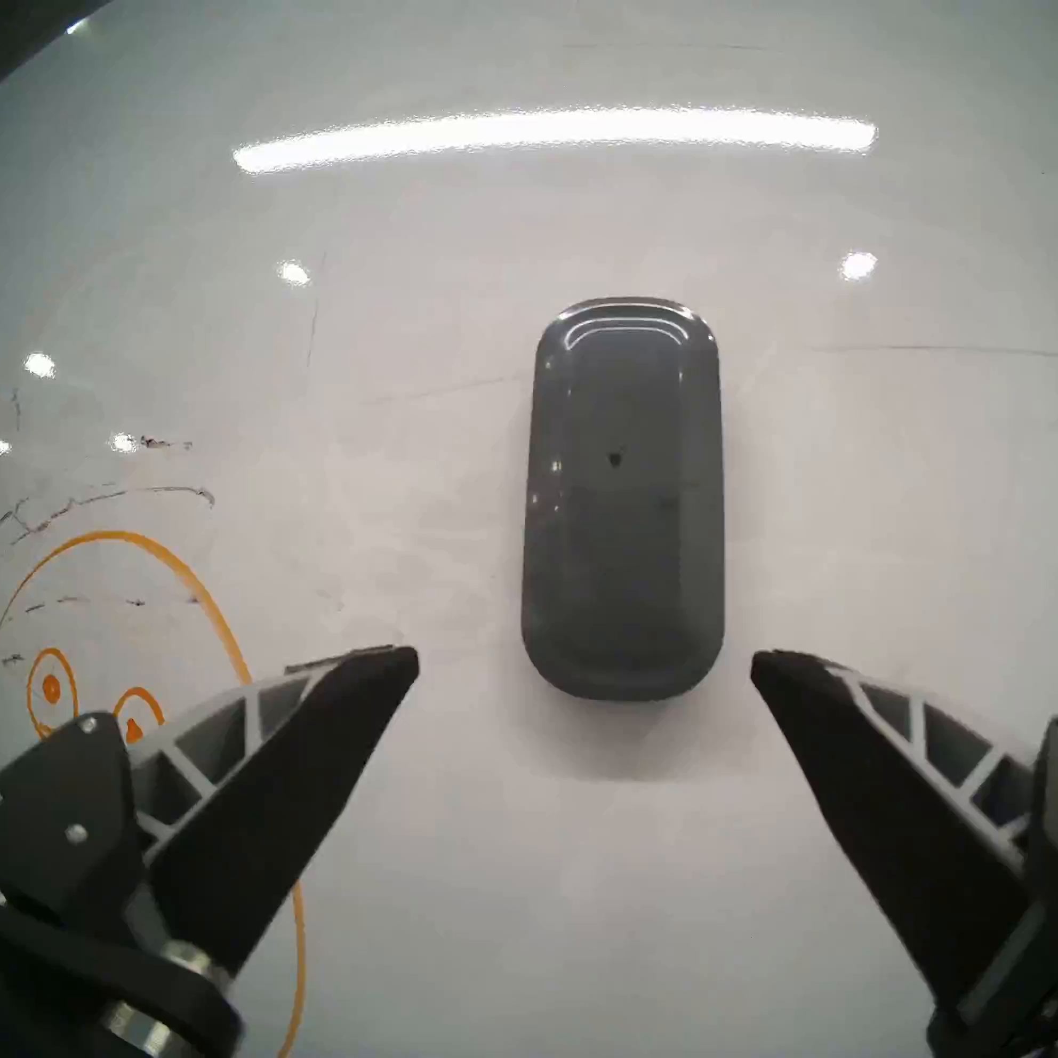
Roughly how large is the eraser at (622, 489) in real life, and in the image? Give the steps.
Actual size ≈ 12.5 cm
Opposite edges: (622, 298), (622, 700)
Size in pixels = 700 − 298 = 402 px
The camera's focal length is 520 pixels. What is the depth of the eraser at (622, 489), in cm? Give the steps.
Distance = focal length × actual size ÷ size in pixels = 520 × 12.5 ÷ 402 = 16.2 cm
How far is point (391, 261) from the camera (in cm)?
20.3
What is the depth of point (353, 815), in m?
0.163
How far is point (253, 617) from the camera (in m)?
0.179
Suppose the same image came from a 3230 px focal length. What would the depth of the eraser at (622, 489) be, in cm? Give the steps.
Distance = focal length × actual size ÷ size in pixels = 3230 × 12.5 ÷ 402 = 100.4 cm
